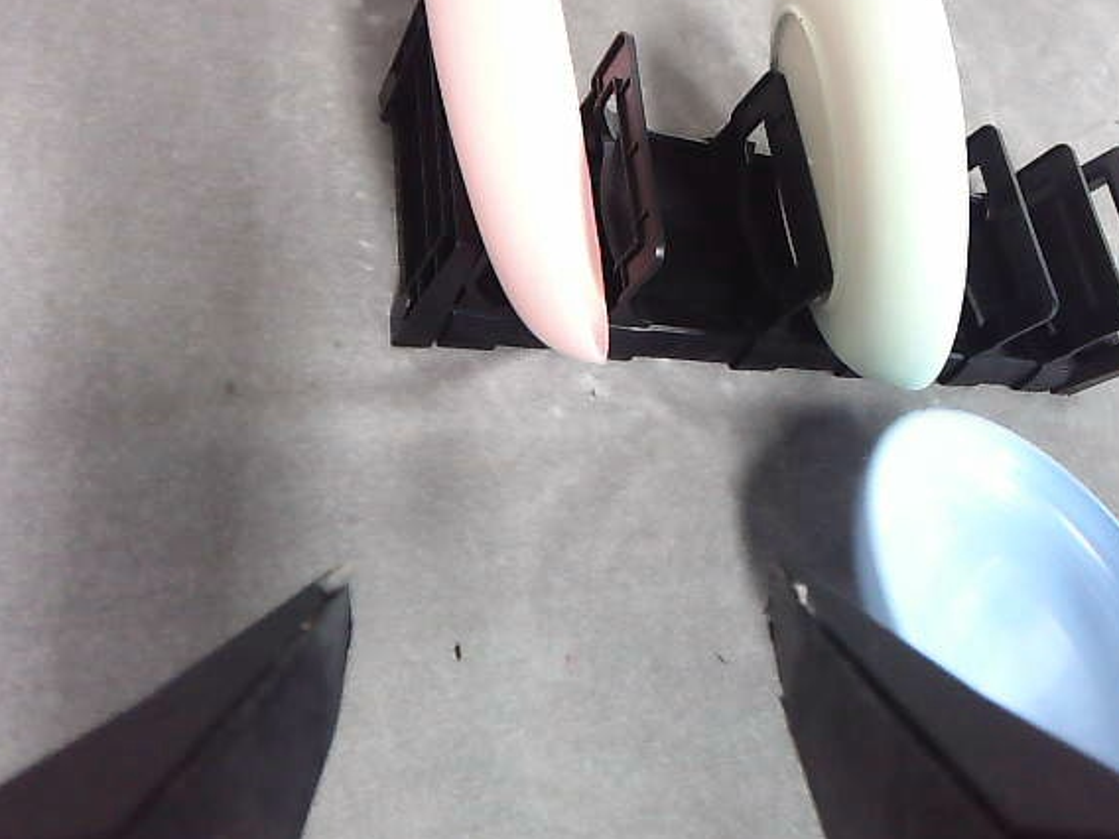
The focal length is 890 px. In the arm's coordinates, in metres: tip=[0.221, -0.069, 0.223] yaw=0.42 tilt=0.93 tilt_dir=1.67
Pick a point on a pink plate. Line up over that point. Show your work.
Pink plate: at (509, 103)
Spot straight below the gripper: (314, 757)
Offset right in the image ≈ 0.008 m
Offset up in the image ≈ 0.150 m
Image right, in the arm's axes = (cos(yaw), sin(yaw)) = (cos(0.42), sin(0.42)) = (0.913, 0.408)
Image up, in the arm's axes = (-sin(yaw), cos(yaw)) = (-0.408, 0.913)
Move = offset right · image right + offset up · image up = 0.008 · (0.913, 0.408) + 0.150 · (-0.408, 0.913) = (-0.054, 0.140) m
Target = tip + move = (0.221, -0.069) + (-0.054, 0.140) = (0.167, 0.071) m
Distance to move = √((-0.054)² + 0.140²) = 0.150 m
Lined up before the move (within 0.02 m)? 0.150 ≥ 0.02, so no
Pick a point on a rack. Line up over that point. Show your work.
Rack: at (706, 280)
Spot straight below the gripper: (314, 757)
Offset right in the image ≈ 0.148 m
Offset up in the image ≈ 0.209 m
Image right, in the arm's axes = (cos(yaw), sin(yaw)) = (cos(0.42), sin(0.42)) = (0.913, 0.408)
Image up, in the arm's axes = (-sin(yaw), cos(yaw)) = (-0.408, 0.913)
Move = offset right · image right + offset up · image up = 0.148 · (0.913, 0.408) + 0.209 · (-0.408, 0.913) = (0.050, 0.251) m
Target = tip + move = (0.221, -0.069) + (0.050, 0.251) = (0.271, 0.182) m
Distance to move = √(0.050² + 0.251²) = 0.256 m
Lined up before the move (within 0.02 m)? 0.256 ≥ 0.02, so no
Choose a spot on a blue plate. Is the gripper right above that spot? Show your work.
Blue plate: at (1011, 595)
Spot straight below the gripper: (314, 757)
Offset right in the image ≈ 0.276 m
Offset up in the image ≈ 0.071 m
Image right, in the arm's axes = (cos(yaw), sin(yaw)) = (cos(0.42), sin(0.42)) = (0.913, 0.408)
Image up, in the arm's axes = (-sin(yaw), cos(yaw)) = (-0.408, 0.913)
Move = offset right · image right + offset up · image up = 0.276 · (0.913, 0.408) + 0.071 · (-0.408, 0.913) = (0.223, 0.177) m
Target = tip + move = (0.221, -0.069) + (0.223, 0.177) = (0.444, 0.108) m
Distance to move = √(0.223² + 0.177²) = 0.285 m
Lined up (within 0.02 m)? 0.285 ≥ 0.02, so no
